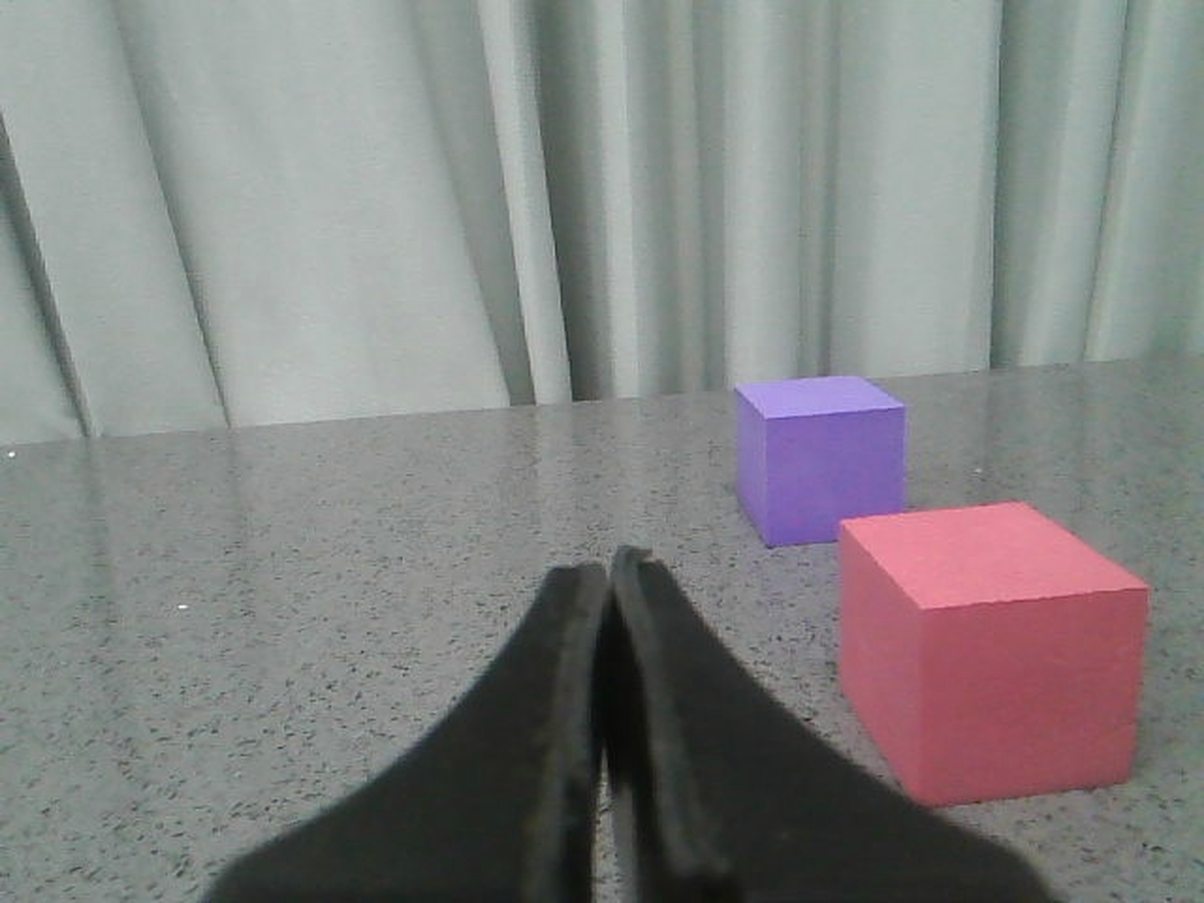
As for the purple cube at [821, 443] and the pinkish-red cube at [992, 634], the farther away is the purple cube.
To grasp the pinkish-red cube at [992, 634], the gripper must open about 0.088 m.
The purple cube at [821, 443] and the pinkish-red cube at [992, 634] are 0.166 m apart.
